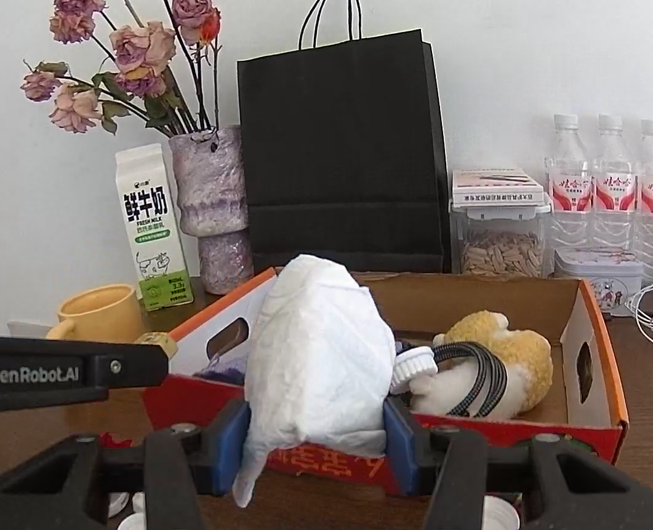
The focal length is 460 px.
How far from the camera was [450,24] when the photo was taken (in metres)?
0.546

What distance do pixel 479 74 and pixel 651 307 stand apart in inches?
14.53

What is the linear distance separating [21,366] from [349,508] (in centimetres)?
22.0

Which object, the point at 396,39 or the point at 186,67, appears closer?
the point at 396,39

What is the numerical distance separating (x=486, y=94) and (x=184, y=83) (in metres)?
0.465

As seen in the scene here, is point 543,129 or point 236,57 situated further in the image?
point 236,57

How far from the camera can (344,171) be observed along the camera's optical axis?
0.550 meters

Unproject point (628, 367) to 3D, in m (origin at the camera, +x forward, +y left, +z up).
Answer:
(0.352, -0.283, -0.090)

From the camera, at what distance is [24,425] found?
0.359 metres

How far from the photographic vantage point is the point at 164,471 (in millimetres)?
71

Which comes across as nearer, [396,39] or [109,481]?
[109,481]

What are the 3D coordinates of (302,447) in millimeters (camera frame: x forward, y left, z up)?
(268, 15, -113)

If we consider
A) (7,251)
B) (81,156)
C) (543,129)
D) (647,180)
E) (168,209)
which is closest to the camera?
(647,180)

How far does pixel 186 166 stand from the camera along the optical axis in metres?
0.604

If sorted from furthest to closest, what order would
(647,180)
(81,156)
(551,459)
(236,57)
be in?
(81,156) > (236,57) > (647,180) > (551,459)

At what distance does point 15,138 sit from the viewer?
0.910 meters

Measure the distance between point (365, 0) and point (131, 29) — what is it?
321mm

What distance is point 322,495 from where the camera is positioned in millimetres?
263

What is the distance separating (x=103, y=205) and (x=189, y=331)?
2.002 feet

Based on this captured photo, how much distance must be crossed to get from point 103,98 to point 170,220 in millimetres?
235

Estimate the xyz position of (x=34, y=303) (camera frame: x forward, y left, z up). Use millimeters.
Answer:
(1049, 786, -90)

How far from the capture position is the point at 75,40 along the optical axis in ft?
1.782

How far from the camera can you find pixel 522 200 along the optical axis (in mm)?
440
